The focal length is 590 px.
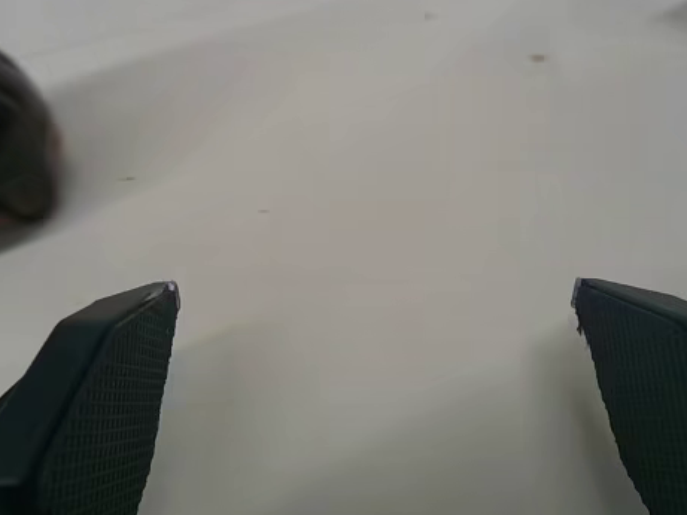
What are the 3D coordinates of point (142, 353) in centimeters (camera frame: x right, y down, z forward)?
(-2.9, 1.4, 8.4)

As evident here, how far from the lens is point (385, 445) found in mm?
110

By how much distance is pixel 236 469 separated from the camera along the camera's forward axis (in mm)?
105

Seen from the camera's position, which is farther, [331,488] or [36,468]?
[331,488]

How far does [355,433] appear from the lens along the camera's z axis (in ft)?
0.36

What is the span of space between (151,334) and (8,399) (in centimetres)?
2.7

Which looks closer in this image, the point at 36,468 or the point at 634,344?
the point at 36,468

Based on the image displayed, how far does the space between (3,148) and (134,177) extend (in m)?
0.04

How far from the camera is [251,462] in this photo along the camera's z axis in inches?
4.20

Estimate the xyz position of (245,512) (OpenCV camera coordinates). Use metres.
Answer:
(-0.017, 0.044, 0.101)

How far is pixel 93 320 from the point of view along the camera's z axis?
0.245 feet

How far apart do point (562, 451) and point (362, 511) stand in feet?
0.12

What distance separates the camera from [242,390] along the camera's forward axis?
0.374 ft

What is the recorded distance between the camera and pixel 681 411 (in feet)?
0.24

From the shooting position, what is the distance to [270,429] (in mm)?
111

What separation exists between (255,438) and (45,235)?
0.09 meters

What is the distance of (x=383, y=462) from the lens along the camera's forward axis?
0.354 feet

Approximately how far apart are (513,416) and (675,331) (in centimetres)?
4.1

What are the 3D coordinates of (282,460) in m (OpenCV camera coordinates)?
(-0.011, 0.037, 0.108)

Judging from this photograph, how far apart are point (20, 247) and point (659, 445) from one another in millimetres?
155
